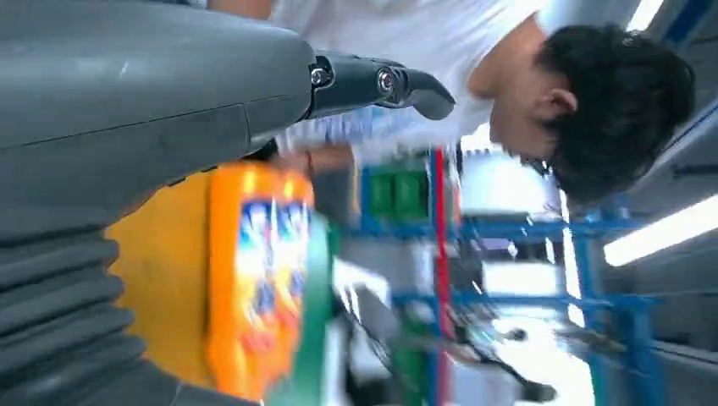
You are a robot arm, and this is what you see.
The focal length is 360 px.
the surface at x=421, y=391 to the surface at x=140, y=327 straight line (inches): 83.9
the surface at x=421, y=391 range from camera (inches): 84.5
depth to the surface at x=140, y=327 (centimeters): 33.9
